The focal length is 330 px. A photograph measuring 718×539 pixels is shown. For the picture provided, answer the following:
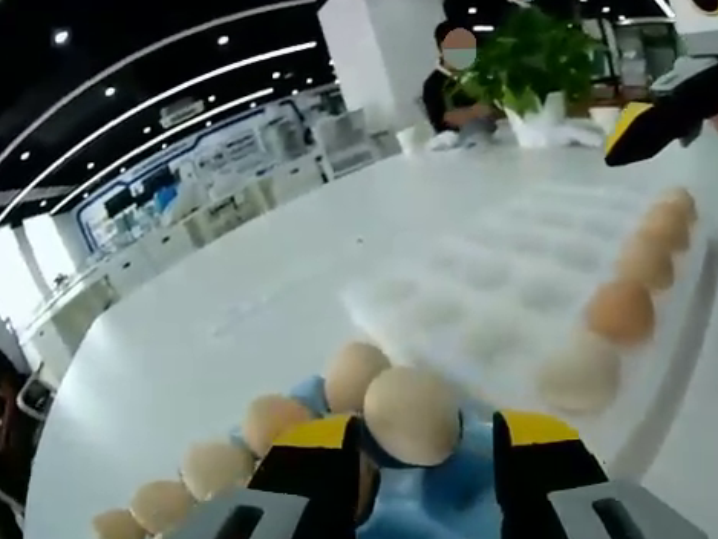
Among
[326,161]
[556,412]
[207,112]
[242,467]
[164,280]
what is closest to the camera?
[556,412]

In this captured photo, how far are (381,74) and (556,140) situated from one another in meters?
2.784

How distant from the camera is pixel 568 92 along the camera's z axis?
0.527 metres

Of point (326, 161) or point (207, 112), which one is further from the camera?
point (207, 112)

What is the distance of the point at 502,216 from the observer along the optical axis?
30.6cm

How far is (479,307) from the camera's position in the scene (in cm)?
20.0

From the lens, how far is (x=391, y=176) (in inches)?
31.16

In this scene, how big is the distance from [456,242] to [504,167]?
14.96 inches

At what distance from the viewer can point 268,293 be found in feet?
1.402

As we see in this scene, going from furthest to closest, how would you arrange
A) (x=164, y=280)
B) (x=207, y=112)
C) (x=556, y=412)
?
1. (x=207, y=112)
2. (x=164, y=280)
3. (x=556, y=412)

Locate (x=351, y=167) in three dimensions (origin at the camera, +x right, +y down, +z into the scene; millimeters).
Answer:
(-87, -900, 2801)

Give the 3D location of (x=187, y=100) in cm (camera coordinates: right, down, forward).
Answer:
(-353.1, -320.3, 512.3)

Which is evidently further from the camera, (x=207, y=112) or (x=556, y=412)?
(x=207, y=112)

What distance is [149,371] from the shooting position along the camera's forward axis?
13.98 inches

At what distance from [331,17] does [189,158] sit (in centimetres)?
414.6

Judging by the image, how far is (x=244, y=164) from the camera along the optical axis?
6.145 metres

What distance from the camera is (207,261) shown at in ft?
2.353

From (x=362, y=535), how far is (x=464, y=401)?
8.0cm

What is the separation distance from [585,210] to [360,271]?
257 millimetres

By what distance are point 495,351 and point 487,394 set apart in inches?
1.18

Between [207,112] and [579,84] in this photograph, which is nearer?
[579,84]

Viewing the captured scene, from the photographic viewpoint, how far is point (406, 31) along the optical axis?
2715 mm

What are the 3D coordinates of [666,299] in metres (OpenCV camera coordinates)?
(0.179, 0.019, 0.127)
